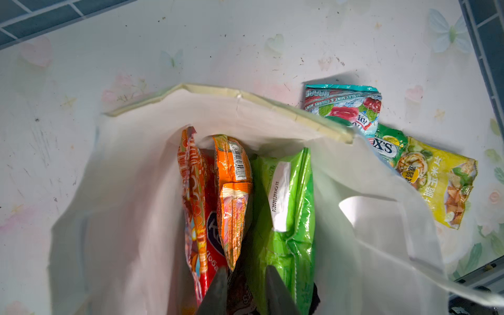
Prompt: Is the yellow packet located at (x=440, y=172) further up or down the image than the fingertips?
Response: Up.

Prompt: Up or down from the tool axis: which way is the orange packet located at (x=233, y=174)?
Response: Up.

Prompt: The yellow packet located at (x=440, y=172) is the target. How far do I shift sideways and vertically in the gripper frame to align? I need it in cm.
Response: Right: 35.5 centimeters / down: 6.2 centimeters.

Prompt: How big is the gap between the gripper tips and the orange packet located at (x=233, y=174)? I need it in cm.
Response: 6.5 centimeters.

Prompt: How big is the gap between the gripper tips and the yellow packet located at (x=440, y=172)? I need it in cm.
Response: 42.3 centimeters.

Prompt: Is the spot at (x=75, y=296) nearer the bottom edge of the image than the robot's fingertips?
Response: Yes.

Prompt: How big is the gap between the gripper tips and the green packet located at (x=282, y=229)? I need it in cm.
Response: 4.4 centimeters.

